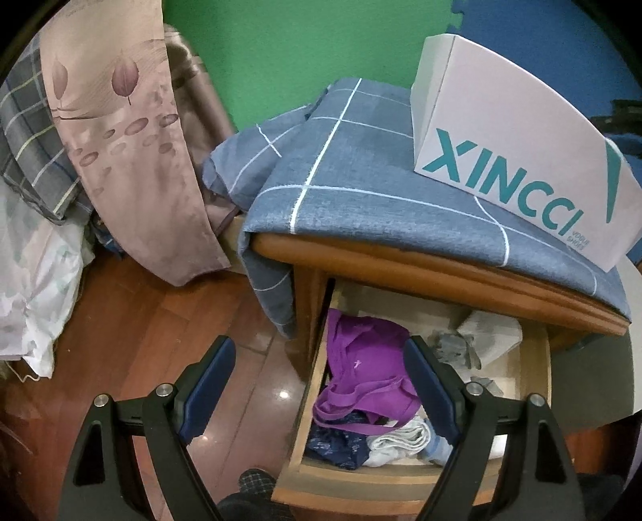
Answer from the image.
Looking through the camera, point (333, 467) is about 19.7 cm away.
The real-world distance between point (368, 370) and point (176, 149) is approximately 50.6 cm.
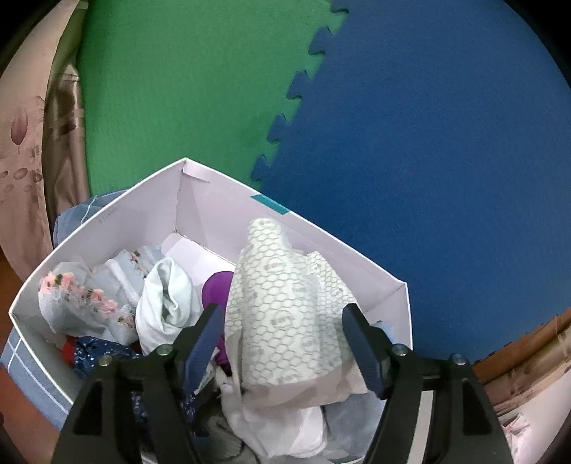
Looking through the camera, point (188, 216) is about 25.4 cm away.
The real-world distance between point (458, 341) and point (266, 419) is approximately 66.3 cm.
